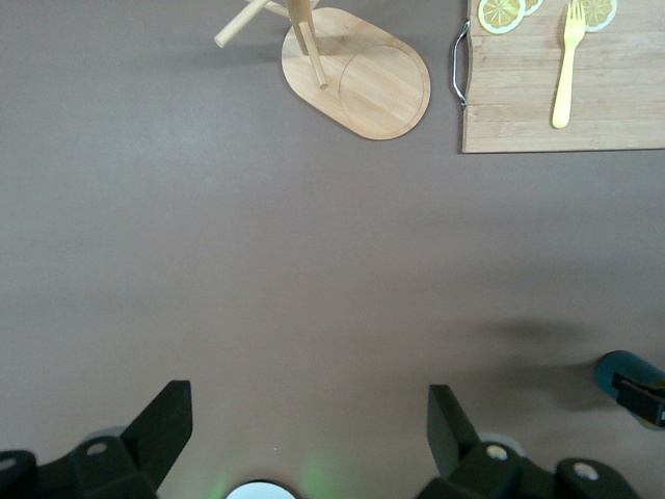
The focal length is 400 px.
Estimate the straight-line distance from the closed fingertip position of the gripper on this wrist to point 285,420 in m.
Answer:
0.565

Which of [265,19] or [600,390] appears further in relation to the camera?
[600,390]

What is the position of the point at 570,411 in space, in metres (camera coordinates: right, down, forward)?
(0.395, 0.264, 0.670)

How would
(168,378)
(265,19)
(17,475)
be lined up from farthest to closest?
(168,378) → (265,19) → (17,475)

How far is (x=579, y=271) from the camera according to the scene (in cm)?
62.2

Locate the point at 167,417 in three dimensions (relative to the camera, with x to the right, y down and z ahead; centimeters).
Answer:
(-5.4, 5.2, 12.8)

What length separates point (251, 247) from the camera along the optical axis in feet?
2.035

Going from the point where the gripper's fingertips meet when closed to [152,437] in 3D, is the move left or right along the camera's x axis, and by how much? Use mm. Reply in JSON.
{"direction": "left", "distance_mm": 44}

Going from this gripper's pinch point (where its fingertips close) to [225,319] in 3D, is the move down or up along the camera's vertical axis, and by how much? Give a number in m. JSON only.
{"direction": "down", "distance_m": 0.043}

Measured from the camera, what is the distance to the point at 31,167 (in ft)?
1.965

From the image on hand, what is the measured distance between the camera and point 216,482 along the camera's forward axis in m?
0.707

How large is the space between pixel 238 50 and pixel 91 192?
306 mm

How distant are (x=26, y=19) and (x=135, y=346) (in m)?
0.498

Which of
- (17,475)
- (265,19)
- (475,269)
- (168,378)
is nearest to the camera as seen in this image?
(17,475)

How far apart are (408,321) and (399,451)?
23.7 centimetres

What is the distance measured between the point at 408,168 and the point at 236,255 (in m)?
0.292

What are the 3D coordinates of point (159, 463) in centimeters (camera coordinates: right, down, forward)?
(-5.5, 6.5, 12.4)

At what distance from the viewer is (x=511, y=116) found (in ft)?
1.865

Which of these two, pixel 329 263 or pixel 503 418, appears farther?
pixel 503 418

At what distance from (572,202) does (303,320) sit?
17.62 inches

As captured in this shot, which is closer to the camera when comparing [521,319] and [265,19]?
[265,19]

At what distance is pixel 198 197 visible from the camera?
1.985 feet

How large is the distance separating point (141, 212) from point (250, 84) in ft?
0.828

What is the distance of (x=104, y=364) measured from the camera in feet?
2.173

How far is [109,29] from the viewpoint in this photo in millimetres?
560

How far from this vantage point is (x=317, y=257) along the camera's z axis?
622 millimetres

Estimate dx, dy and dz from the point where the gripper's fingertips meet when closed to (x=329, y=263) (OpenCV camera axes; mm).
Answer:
(1, -47, 459)
